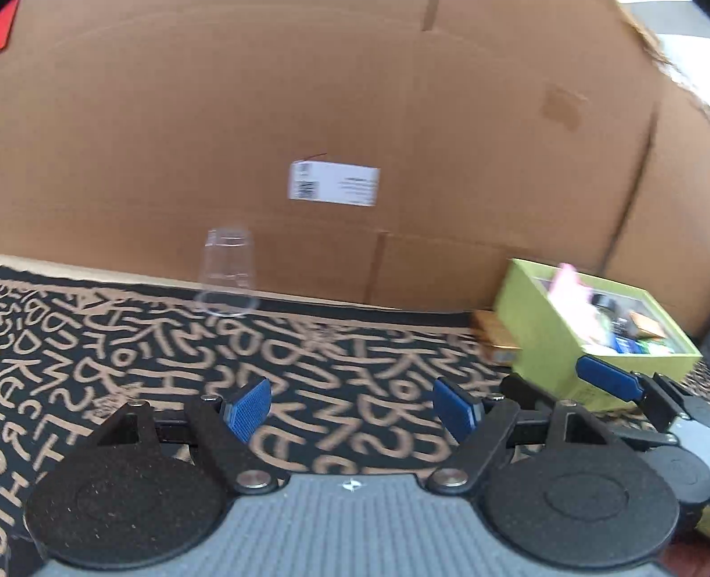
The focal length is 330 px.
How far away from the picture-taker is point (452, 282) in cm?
37.9

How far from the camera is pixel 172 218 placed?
1.024 feet

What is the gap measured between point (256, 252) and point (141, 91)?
0.219m

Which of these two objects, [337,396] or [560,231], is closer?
[337,396]

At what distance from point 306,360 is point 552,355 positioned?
22.6 cm

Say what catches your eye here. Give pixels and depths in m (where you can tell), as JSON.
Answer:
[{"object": "pink packet", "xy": [564, 284], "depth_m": 0.333}, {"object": "upside-down clear plastic cup", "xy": [227, 273]}, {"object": "black-and-tan rug", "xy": [132, 356], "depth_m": 0.237}, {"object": "tall cardboard wall", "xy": [356, 109], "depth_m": 0.274}, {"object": "white label", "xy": [333, 183], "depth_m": 0.311}, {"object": "small brown box", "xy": [495, 342], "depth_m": 0.318}]

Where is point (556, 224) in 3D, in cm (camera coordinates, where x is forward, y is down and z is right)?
(34.8, -8.0, 24.6)

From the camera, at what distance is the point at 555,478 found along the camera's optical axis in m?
0.051

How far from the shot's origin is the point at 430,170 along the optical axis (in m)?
0.309

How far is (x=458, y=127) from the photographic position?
286mm

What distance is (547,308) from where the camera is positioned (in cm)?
28.3

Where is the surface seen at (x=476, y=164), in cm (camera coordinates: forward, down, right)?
(30.7, -12.7, 12.3)

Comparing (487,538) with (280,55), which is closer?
(487,538)

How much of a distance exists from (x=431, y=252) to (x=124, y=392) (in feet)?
1.069

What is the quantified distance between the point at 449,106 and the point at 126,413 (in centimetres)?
32.9

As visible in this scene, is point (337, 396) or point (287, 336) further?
point (287, 336)

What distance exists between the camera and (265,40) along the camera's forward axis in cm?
23.1

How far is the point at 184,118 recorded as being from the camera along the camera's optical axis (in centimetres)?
26.1
